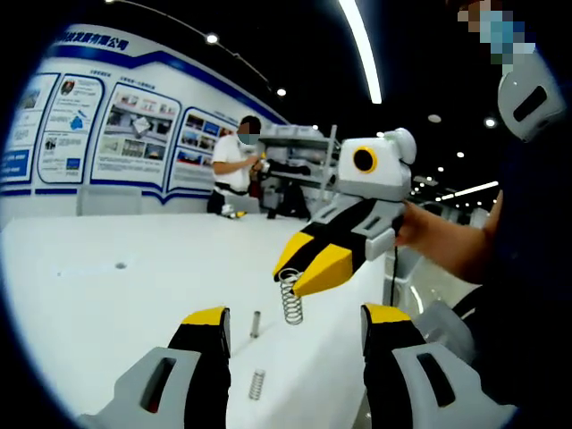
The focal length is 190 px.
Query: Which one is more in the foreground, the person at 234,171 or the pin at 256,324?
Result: The pin
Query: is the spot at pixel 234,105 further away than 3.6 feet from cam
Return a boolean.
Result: True
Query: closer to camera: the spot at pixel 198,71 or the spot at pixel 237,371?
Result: The spot at pixel 237,371
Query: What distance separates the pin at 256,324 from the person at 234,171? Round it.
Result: 5 feet
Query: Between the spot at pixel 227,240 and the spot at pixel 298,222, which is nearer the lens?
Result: The spot at pixel 227,240
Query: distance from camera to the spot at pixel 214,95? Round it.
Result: 7 feet
